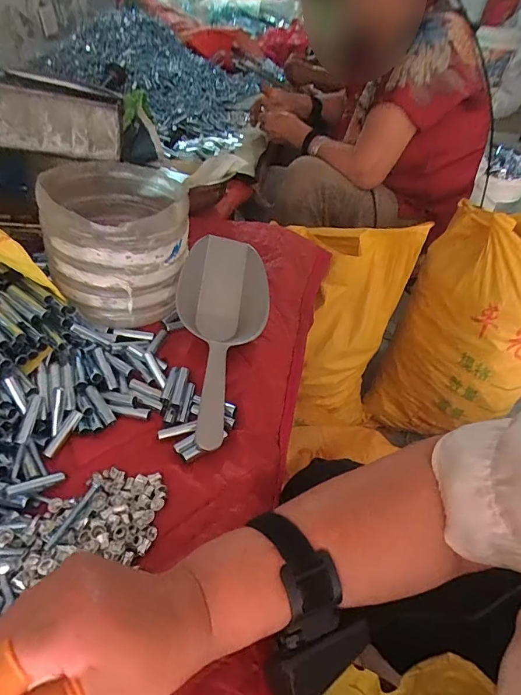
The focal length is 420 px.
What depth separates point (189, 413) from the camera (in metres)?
0.430

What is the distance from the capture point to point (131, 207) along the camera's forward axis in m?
0.529

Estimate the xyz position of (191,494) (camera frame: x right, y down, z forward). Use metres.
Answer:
(-0.059, 0.125, 0.357)

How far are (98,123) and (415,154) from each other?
684 millimetres

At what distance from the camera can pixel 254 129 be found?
3.330 ft

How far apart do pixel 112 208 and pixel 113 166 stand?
5.5 cm

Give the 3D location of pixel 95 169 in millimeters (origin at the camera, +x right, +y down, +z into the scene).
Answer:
(-190, -206, 483)

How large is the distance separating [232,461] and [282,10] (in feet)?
5.512

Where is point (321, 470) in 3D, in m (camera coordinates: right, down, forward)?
(0.061, 0.124, 0.422)

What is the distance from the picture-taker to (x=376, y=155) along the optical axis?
96.2cm

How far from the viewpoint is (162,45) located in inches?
43.93

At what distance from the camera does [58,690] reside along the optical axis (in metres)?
0.182

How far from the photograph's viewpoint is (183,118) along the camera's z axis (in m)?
0.962

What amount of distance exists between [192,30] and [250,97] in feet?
1.023

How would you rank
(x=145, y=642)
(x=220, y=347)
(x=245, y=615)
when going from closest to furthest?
(x=145, y=642), (x=245, y=615), (x=220, y=347)

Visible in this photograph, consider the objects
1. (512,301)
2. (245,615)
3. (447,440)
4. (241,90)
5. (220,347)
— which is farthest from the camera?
(241,90)

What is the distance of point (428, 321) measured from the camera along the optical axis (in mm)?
874

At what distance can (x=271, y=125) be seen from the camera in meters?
0.937

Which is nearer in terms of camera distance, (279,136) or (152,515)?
(152,515)

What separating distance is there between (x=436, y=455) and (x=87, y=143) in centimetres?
55.6

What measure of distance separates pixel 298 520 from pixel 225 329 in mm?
292

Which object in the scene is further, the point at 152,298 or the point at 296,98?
the point at 296,98

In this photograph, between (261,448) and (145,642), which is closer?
(145,642)
